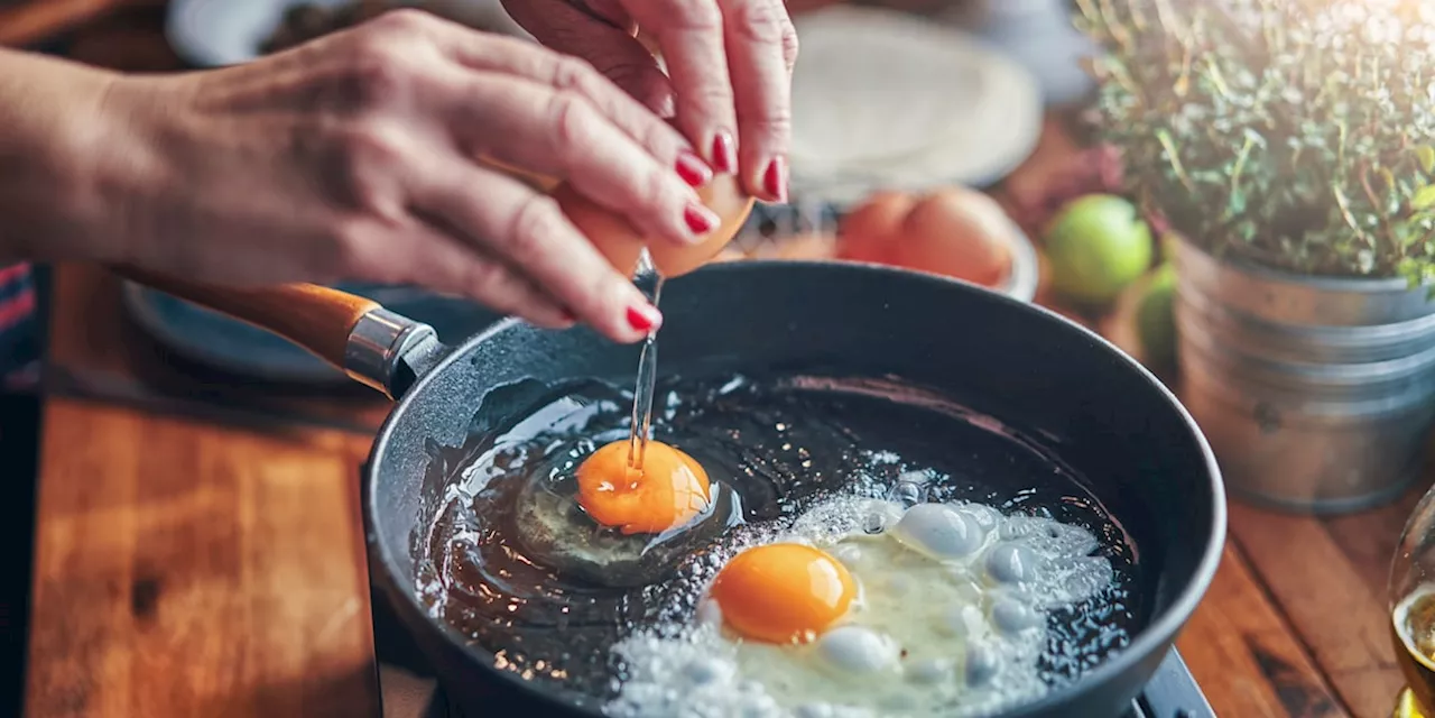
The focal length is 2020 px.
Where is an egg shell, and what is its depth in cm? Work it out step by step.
Pixel: (659, 250)
Edges: (579, 230), (747, 220)
Span in the image = √((747 - 579)² + (230 - 220)²) = 168 px
Physical span ≈ 5.1 cm
Distance = focal length · physical span / span in the image = 2020 · 5.1 / 168 = 61.3 cm
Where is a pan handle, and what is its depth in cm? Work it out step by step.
Pixel: (322, 324)
Edges: (112, 267), (440, 357)
Span in the image = √((440 - 112)² + (357 - 267)²) = 340 px
Physical span ≈ 11.6 cm
Distance = focal length · physical span / span in the image = 2020 · 11.6 / 340 = 68.9 cm
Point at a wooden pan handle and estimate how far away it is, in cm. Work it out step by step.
Pixel: (276, 307)
Edges: (112, 267), (353, 324)
Span in the image = √((353 - 112)² + (324 - 267)²) = 248 px
Physical span ≈ 8.6 cm
Distance = focal length · physical span / span in the image = 2020 · 8.6 / 248 = 70.0 cm
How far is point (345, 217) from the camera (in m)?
0.55
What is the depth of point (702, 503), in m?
0.70
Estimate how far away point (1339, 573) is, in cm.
80.5
